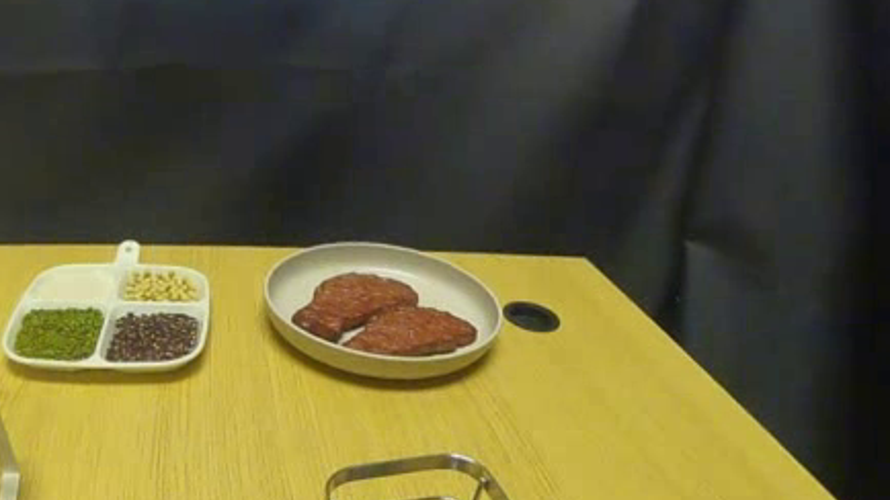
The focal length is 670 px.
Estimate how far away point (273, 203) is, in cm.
77.6
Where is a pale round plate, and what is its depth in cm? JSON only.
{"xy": [446, 287], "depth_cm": 59.7}
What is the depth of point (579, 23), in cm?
80.3
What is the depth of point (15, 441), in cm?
33.6
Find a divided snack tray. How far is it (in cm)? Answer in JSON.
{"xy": [72, 287], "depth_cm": 47.0}
